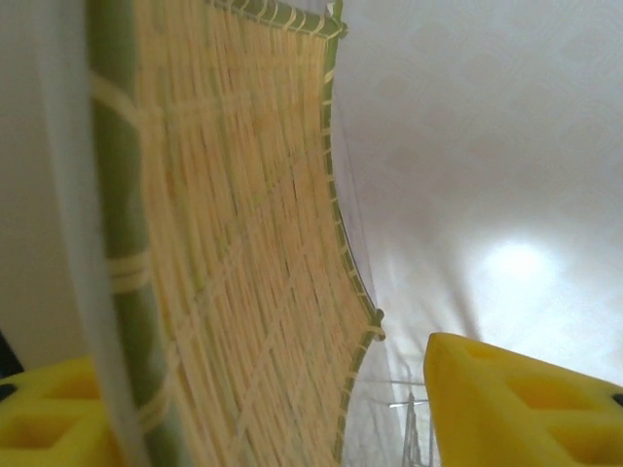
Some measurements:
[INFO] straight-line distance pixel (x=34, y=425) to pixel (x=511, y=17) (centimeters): 35.4
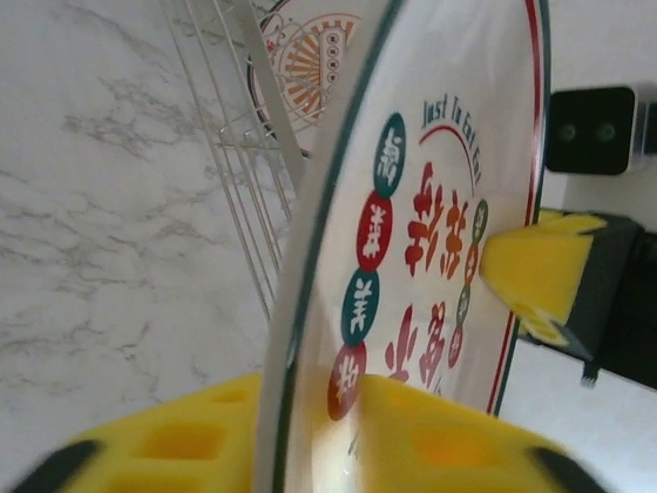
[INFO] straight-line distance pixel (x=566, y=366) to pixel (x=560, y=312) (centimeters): 63.8
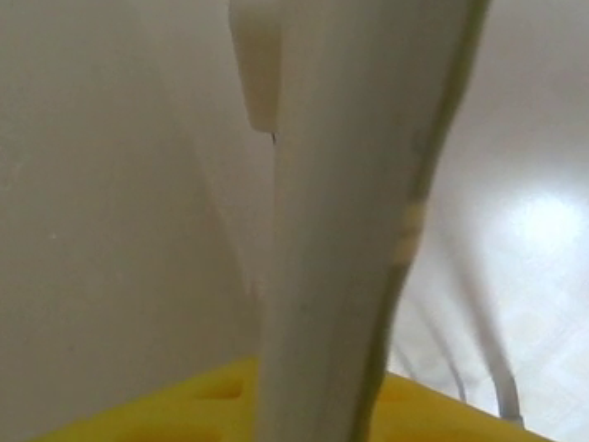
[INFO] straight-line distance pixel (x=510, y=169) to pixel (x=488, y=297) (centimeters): 8.9
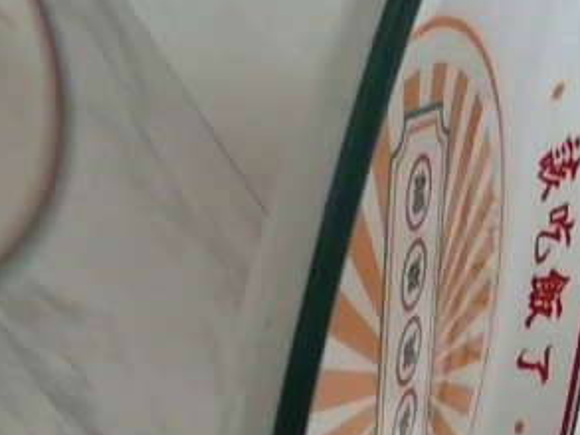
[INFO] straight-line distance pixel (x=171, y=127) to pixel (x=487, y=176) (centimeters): 28.1
